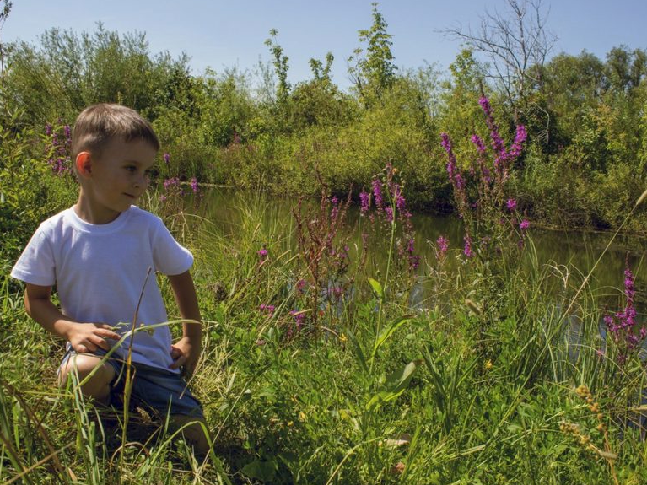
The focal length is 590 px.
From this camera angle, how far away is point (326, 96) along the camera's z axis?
23394mm

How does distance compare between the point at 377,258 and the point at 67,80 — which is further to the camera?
the point at 67,80

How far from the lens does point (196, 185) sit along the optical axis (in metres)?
5.29

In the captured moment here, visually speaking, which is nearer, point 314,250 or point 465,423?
point 465,423

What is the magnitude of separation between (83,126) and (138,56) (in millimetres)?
25916

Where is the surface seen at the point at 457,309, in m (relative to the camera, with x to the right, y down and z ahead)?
(0.71, 0.35, 3.14)

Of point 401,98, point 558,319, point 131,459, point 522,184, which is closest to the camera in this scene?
point 131,459

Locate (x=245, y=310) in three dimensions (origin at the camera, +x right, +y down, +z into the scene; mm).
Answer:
(-420, 370, 3187)

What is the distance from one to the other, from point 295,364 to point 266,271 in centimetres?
144

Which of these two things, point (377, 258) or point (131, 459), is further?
point (377, 258)

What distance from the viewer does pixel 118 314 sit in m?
1.80

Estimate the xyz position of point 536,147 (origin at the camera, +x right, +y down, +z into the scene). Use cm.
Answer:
(582, -260, 1608)

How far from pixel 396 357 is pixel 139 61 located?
26.0 m

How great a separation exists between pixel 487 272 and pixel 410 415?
107 cm

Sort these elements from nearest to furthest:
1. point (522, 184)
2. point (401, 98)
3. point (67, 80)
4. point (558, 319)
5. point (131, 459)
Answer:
point (131, 459)
point (558, 319)
point (522, 184)
point (401, 98)
point (67, 80)

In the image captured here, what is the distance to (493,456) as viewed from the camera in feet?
5.88

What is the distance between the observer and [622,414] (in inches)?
107

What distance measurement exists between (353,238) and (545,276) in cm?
339

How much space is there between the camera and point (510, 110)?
56.0ft

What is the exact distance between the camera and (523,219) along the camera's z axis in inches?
137

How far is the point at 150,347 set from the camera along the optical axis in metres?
1.78

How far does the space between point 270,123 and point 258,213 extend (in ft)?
62.7

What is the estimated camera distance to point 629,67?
41.1 m
